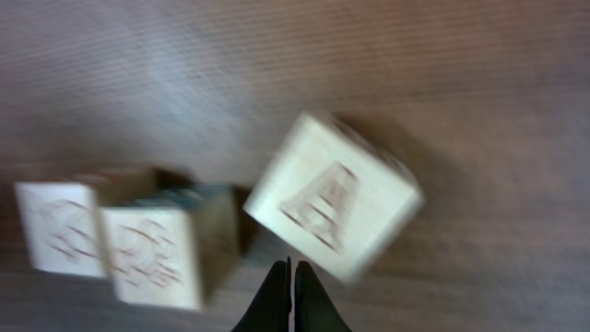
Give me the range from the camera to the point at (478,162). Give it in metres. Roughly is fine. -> 0.09 metres
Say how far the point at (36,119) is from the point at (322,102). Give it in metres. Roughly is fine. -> 0.12 metres
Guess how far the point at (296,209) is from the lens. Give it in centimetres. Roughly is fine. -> 7 centimetres
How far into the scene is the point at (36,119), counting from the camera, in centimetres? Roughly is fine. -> 13 centimetres
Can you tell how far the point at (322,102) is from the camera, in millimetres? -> 96 millimetres
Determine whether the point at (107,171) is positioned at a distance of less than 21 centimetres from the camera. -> yes
